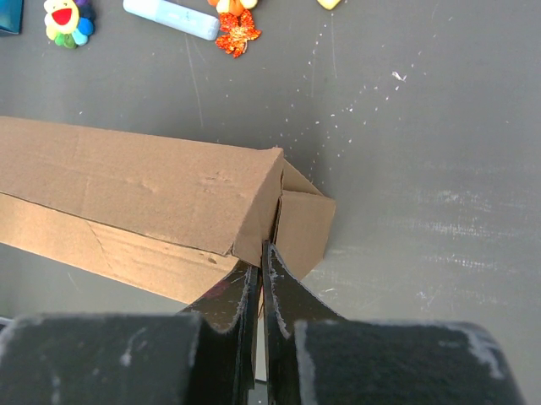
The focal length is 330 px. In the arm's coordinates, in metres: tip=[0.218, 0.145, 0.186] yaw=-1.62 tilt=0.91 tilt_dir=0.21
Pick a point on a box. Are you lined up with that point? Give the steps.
Box: pixel (156, 214)
Going straight down, the gripper lands at: (262, 250)
Offset right in the image ~ -0.032 m
Offset up in the image ~ 0.016 m
Image right, in the arm's axes = (cos(yaw), sin(yaw)) = (cos(-1.62), sin(-1.62)) = (-0.049, -0.999)
Image up, in the arm's axes = (-sin(yaw), cos(yaw)) = (0.999, -0.049)
Move = offset right * image right + offset up * image up = -0.032 * (-0.049, -0.999) + 0.016 * (0.999, -0.049) = (0.018, 0.031) m
Target = tip + move = (0.218, 0.145) + (0.018, 0.031) = (0.236, 0.176) m
Length of the move = sqrt(0.018**2 + 0.031**2) = 0.036 m
Lined up (within 0.02 m)? 0.036 >= 0.02, so no
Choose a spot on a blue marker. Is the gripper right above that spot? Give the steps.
Blue marker: pixel (187, 20)
Going straight down, the gripper lands at: (262, 250)
Offset right in the image ~ -0.141 m
Offset up in the image ~ 0.211 m
Image right, in the arm's axes = (cos(yaw), sin(yaw)) = (cos(-1.62), sin(-1.62)) = (-0.049, -0.999)
Image up, in the arm's axes = (-sin(yaw), cos(yaw)) = (0.999, -0.049)
Move = offset right * image right + offset up * image up = -0.141 * (-0.049, -0.999) + 0.211 * (0.999, -0.049) = (0.218, 0.131) m
Target = tip + move = (0.218, 0.145) + (0.218, 0.131) = (0.436, 0.276) m
Length of the move = sqrt(0.218**2 + 0.131**2) = 0.254 m
Lined up (within 0.02 m)? 0.254 >= 0.02, so no
